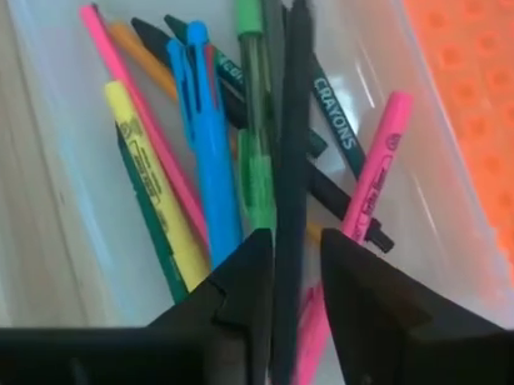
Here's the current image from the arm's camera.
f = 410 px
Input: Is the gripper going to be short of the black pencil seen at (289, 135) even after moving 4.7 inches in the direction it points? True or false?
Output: False
